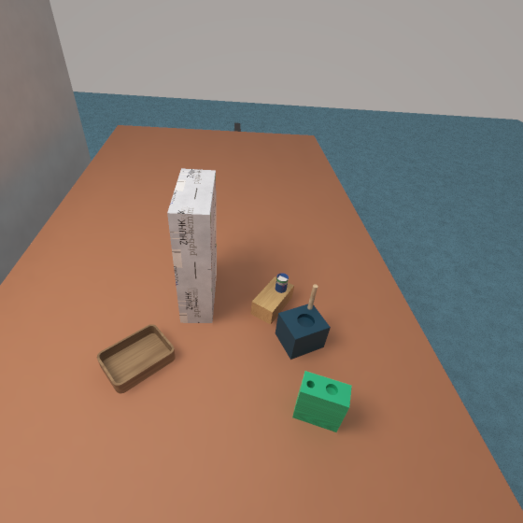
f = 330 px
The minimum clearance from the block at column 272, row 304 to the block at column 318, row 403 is 0.141 m.
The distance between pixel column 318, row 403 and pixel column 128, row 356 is 0.302 m.
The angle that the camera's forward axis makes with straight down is 50 degrees.
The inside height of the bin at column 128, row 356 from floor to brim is 0.020 m.
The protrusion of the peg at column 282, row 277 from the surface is 0.031 m.
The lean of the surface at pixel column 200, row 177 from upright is 90 degrees.
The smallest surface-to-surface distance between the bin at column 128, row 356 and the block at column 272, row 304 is 0.153 m.
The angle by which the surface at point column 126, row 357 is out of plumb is 90 degrees.
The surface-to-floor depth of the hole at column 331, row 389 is 0.009 m.
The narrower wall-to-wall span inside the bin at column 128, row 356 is 0.064 m.
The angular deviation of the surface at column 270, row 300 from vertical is 90 degrees.
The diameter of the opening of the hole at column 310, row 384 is 0.011 m.
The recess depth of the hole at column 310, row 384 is 0.015 m.
